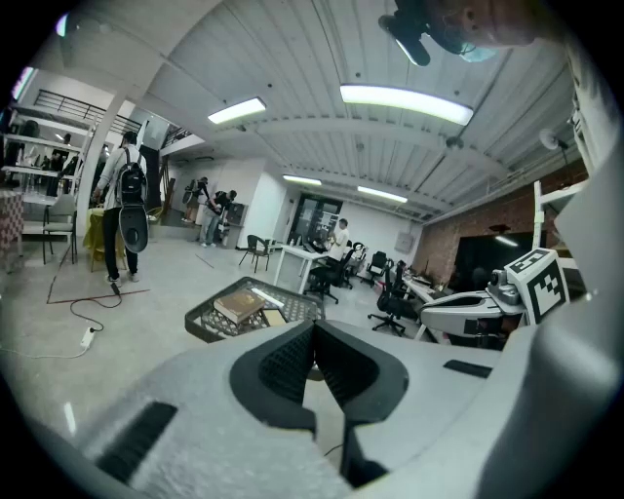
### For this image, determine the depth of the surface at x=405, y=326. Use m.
2.23 m

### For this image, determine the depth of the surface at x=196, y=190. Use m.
3.44 m

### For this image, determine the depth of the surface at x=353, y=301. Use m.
2.89 m

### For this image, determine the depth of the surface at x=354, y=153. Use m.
2.58 m

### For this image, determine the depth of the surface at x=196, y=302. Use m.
1.36 m

